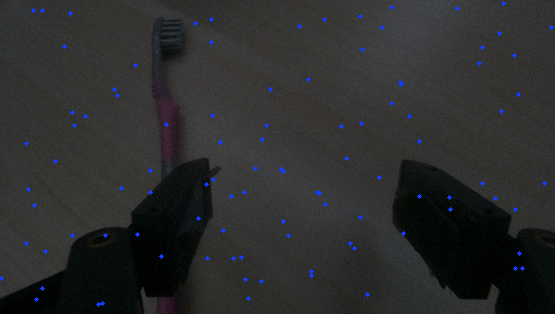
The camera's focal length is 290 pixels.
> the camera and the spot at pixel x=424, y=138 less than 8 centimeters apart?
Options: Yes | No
No
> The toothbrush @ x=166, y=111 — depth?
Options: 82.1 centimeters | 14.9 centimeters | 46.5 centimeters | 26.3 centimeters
14.9 centimeters
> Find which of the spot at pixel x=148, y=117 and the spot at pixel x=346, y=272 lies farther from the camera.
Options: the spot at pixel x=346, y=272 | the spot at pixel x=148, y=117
the spot at pixel x=148, y=117
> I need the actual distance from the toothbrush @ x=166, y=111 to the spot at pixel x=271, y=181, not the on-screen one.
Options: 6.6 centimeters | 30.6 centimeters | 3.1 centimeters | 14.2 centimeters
6.6 centimeters
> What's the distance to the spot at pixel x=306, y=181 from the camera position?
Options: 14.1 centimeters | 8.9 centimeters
14.1 centimeters
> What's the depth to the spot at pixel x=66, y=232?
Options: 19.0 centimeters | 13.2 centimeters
13.2 centimeters
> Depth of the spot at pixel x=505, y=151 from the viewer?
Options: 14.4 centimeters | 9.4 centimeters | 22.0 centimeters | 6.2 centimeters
14.4 centimeters
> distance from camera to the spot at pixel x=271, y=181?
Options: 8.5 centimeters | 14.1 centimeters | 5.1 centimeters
14.1 centimeters
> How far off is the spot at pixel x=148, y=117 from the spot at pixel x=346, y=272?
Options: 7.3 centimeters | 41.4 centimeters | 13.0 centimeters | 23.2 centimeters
13.0 centimeters
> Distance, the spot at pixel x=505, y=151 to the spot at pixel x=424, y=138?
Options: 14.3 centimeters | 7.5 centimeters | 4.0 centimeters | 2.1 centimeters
4.0 centimeters
